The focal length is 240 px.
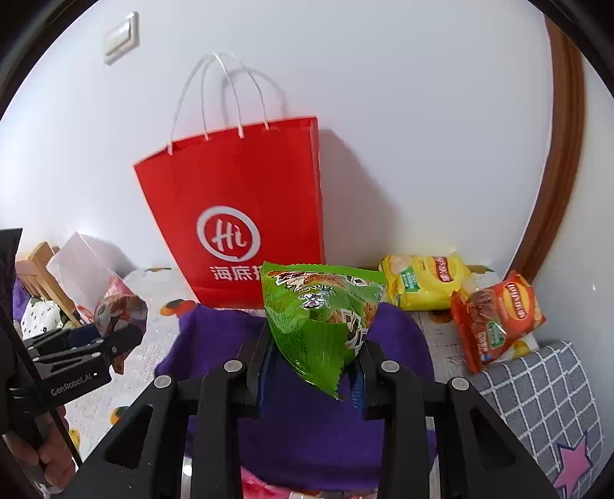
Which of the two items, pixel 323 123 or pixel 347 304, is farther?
pixel 323 123

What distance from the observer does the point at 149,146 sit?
0.31 metres

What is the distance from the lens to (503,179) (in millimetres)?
312

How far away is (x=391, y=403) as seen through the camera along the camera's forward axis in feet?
0.20

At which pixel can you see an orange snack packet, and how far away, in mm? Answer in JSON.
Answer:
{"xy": [497, 319], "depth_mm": 258}

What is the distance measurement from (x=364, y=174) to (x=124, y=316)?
355mm

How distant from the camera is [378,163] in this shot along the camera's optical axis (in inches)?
12.97

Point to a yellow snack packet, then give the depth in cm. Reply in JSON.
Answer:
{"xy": [426, 282], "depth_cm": 34.0}

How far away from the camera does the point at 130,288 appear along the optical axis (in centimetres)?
43.5

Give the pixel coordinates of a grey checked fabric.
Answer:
[537, 388]

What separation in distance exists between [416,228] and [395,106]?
0.713 feet

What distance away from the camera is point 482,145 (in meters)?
0.28

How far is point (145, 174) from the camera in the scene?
22.6 cm

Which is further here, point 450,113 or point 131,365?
point 131,365

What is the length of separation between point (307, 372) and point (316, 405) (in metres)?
0.22

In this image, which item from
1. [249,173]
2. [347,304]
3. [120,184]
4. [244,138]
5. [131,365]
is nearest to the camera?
[347,304]

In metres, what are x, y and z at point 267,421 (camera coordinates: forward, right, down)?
(0.232, -0.053, 0.191)

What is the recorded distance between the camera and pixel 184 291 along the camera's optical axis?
1.395 feet

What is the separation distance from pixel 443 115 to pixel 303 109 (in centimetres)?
20.9

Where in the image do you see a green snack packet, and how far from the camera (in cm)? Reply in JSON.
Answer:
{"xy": [319, 311], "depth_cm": 7.6}

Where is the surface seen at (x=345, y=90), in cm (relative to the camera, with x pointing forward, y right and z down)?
(26.1, 4.5, -23.3)
